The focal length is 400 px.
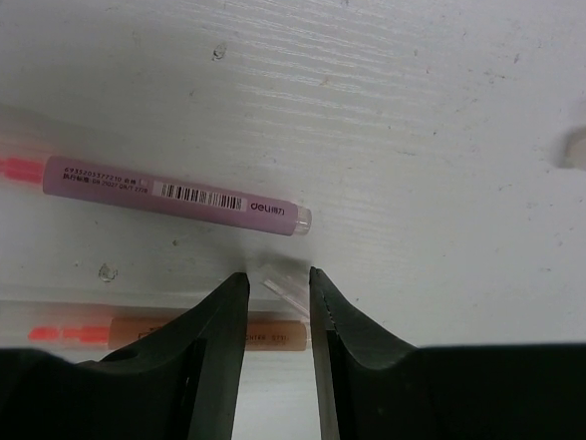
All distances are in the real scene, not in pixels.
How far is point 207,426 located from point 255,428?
0.427 feet

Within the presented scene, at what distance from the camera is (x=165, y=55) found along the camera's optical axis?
0.354 feet

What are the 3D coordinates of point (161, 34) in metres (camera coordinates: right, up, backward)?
(-0.035, 0.050, -0.105)

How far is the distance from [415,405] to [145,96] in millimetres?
108

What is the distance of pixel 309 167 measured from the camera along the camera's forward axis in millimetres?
133

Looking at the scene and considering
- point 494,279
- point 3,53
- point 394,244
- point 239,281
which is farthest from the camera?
point 494,279

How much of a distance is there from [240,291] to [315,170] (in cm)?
4.7

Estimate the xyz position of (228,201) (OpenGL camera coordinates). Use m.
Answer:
(-0.020, 0.006, -0.125)

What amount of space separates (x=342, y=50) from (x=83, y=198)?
0.09 metres

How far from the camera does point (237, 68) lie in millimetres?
113

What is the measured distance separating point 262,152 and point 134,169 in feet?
0.13

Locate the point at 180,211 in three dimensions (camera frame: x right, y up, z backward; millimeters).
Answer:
(-35, 3, -121)

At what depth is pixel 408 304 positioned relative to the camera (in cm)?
17.4

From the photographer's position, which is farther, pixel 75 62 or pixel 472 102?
pixel 472 102

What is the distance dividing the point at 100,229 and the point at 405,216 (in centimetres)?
10.8

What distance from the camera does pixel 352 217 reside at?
0.477 ft

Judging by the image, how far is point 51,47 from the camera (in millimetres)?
101

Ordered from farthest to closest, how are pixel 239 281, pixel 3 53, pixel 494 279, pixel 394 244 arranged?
pixel 494 279 → pixel 394 244 → pixel 239 281 → pixel 3 53

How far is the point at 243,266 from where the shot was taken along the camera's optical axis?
0.15 m

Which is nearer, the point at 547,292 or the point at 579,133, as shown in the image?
the point at 579,133

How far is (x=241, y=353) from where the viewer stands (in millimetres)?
129

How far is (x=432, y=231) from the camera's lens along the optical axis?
0.16 meters

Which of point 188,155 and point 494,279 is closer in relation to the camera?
point 188,155
